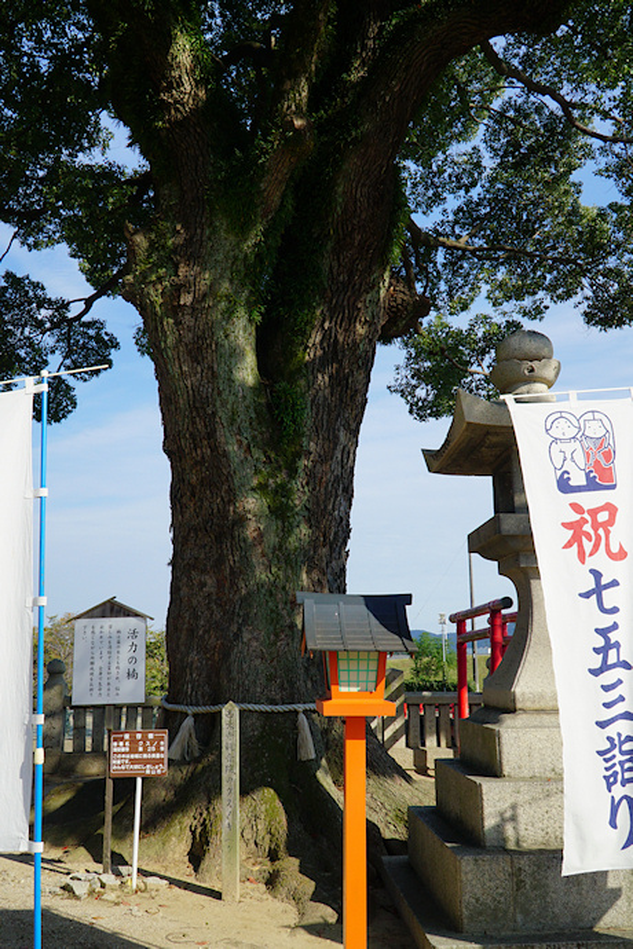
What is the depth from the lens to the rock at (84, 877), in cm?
619.9
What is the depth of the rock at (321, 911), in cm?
576.2
